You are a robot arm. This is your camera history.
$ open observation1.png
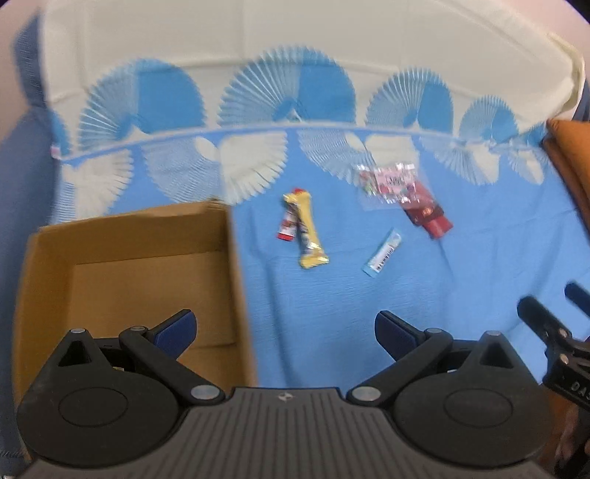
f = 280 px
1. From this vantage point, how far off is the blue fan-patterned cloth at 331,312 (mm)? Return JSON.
{"answer_mm": 363}
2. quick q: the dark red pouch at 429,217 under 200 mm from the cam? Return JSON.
{"answer": false}
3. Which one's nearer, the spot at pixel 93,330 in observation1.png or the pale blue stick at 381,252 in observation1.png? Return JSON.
{"answer": "spot at pixel 93,330 in observation1.png"}
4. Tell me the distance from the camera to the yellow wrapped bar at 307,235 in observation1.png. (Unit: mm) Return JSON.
{"answer_mm": 397}
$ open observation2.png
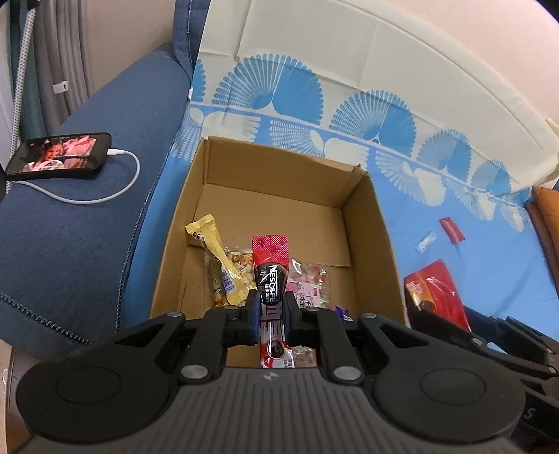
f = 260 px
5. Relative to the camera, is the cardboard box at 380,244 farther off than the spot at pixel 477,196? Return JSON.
{"answer": false}
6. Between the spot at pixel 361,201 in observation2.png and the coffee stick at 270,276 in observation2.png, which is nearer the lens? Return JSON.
{"answer": "coffee stick at 270,276 in observation2.png"}
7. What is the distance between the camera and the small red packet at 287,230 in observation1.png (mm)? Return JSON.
{"answer_mm": 421}
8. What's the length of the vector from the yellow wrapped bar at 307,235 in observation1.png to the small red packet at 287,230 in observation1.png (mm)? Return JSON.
{"answer_mm": 38}
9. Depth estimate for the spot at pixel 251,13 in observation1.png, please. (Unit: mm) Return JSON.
{"answer_mm": 337}
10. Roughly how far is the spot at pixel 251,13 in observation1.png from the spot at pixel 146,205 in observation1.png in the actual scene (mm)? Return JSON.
{"answer_mm": 382}
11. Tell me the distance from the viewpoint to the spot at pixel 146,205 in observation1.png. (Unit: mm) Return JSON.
{"answer_mm": 425}
